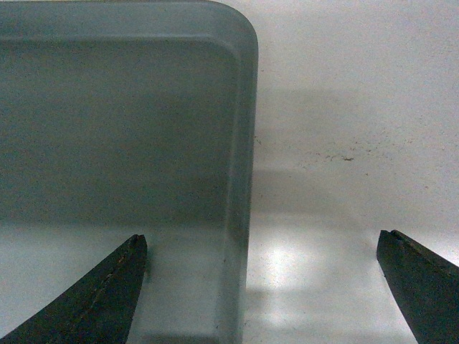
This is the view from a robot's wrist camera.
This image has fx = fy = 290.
To center on the tray, the arm must translate left.
Along where the gripper points, the separation between its tips and the tray is 6 centimeters.
